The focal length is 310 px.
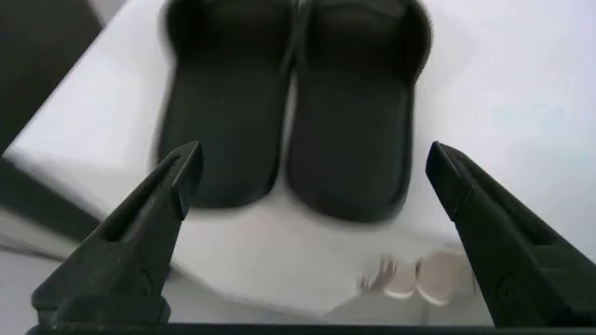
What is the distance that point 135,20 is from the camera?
11.31 inches

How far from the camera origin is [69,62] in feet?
1.573

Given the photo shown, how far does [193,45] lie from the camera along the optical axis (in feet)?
0.831

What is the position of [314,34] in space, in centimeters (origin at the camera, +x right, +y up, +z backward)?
(1.6, 10.8, -25.4)

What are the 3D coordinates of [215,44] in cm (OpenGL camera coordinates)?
(-6.6, 10.0, -25.3)

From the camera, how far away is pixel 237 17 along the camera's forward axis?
26.6 centimetres

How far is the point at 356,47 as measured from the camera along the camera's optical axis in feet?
0.813

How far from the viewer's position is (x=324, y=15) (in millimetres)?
263

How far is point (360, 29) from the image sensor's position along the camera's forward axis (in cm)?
25.6

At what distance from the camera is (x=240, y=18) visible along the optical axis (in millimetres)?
265

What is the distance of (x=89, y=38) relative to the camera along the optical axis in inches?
19.91
